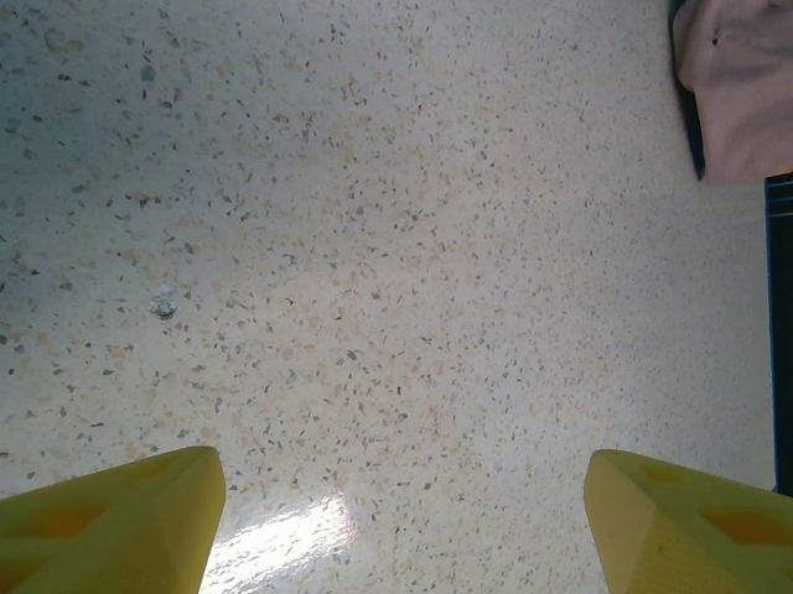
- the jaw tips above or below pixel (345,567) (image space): Above
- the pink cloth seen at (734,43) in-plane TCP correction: Right by 25 centimetres / up by 8 centimetres
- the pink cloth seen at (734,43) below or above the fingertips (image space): Above
